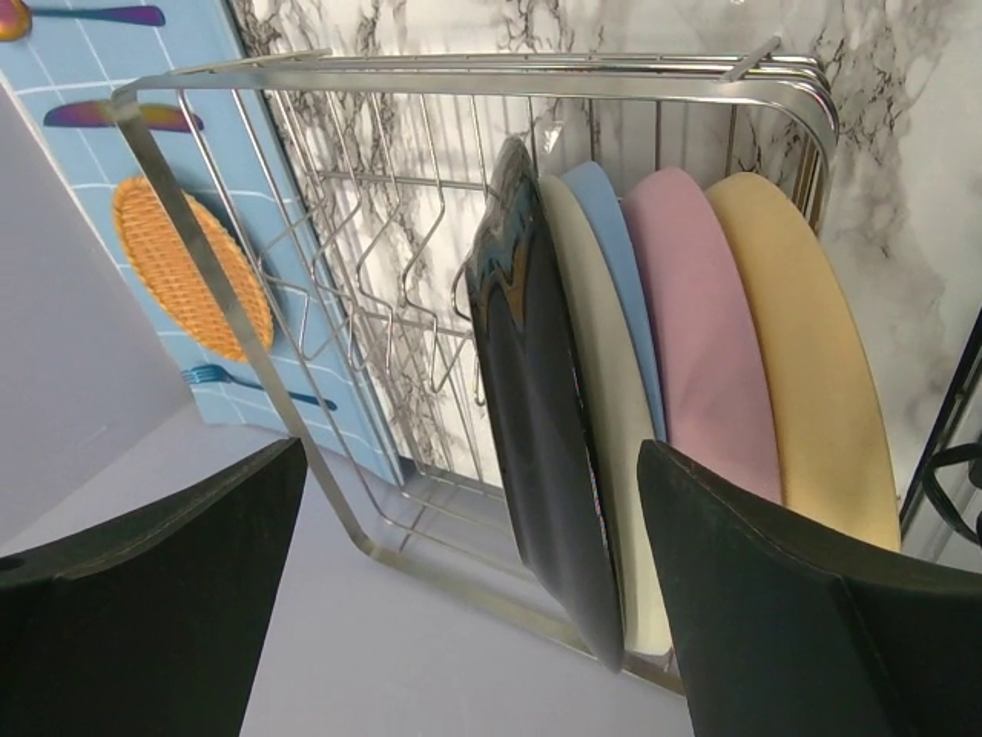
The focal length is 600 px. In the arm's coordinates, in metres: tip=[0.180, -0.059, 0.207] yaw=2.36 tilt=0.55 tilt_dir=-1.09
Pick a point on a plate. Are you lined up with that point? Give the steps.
Plate: at (611, 375)
Going straight down, the gripper lands at: (536, 370)
Gap right in the picture ≈ 0.021 m
Gap up in the picture ≈ 0.006 m
Picture right, in the arm's axes = (cos(yaw), sin(yaw)) = (cos(2.36), sin(2.36)) = (-0.710, 0.704)
Picture up, in the arm's axes = (-sin(yaw), cos(yaw)) = (-0.704, -0.710)
Move = gap right · picture right + gap up · picture up = 0.021 · (-0.710, 0.704) + 0.006 · (-0.704, -0.710) = (-0.019, 0.011) m
Goal = tip + move = (0.180, -0.059) + (-0.019, 0.011) = (0.161, -0.048) m
Length of the move = √((-0.019)² + 0.011²) = 0.022 m
Lined up (within 0.02 m)? 0.022 ≥ 0.02, so no
